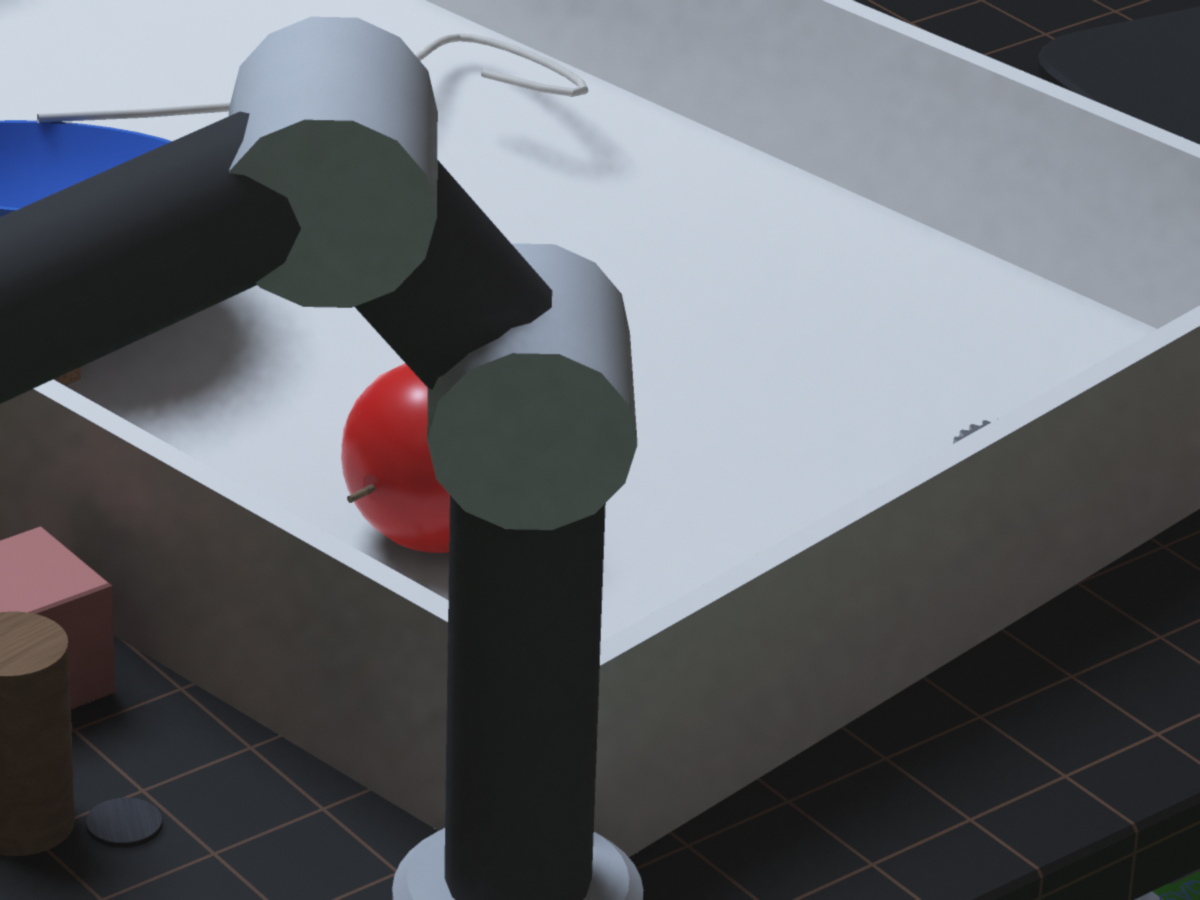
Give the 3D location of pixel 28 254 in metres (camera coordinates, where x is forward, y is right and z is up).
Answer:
(1.042, -0.136, 0.047)

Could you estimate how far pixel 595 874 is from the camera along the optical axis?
3.985ft

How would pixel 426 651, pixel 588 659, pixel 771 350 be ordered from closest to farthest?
pixel 588 659 → pixel 426 651 → pixel 771 350

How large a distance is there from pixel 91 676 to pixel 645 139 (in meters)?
0.420

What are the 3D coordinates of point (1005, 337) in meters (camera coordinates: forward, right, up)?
(1.545, 0.143, 0.040)

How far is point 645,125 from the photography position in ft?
5.506

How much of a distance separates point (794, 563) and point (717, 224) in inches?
13.60

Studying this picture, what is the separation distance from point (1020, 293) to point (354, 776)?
38.0cm

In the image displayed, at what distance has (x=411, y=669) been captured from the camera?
1.269m

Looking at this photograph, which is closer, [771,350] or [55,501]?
[55,501]

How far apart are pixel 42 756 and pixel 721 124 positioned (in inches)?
20.08

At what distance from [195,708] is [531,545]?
239 mm

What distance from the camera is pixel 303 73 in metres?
1.079

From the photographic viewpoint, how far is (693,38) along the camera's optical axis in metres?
1.666

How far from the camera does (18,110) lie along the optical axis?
1.673m

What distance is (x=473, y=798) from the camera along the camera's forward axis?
1179 mm

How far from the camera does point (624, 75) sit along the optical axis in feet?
5.580

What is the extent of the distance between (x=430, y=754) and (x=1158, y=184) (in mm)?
395

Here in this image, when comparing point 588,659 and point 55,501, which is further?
point 55,501

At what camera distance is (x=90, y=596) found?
1.320 meters

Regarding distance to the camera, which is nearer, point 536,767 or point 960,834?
point 536,767

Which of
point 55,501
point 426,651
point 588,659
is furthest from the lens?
point 55,501

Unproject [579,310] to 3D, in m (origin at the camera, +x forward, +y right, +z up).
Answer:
(1.118, -0.005, 0.036)
